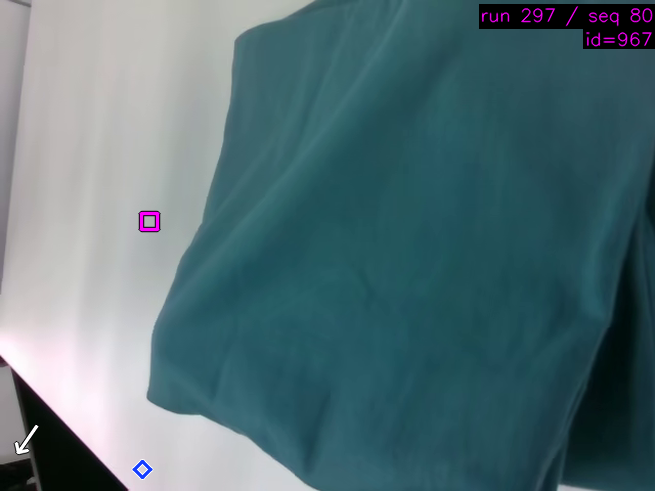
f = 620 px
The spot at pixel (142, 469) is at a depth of 48.8 cm.
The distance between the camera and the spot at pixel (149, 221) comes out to 50.1 cm.
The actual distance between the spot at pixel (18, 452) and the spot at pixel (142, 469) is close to 168.7 cm.
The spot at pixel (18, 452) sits 190.0 cm from the camera.
